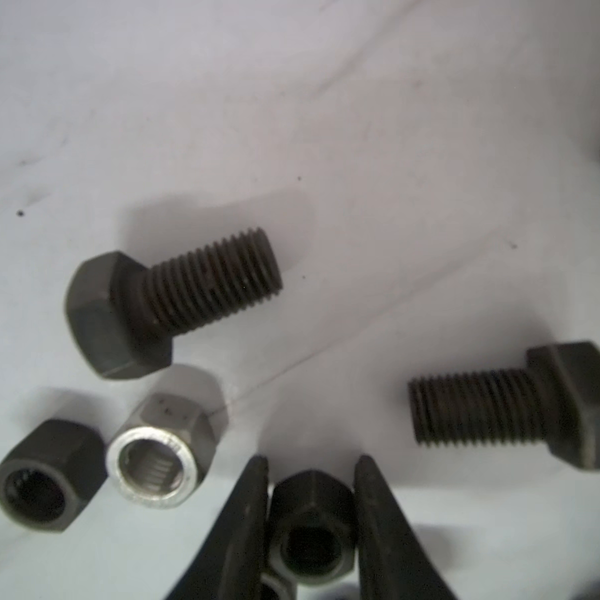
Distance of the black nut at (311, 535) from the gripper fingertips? 1.2 cm
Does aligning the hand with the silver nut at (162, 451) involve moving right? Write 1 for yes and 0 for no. 0
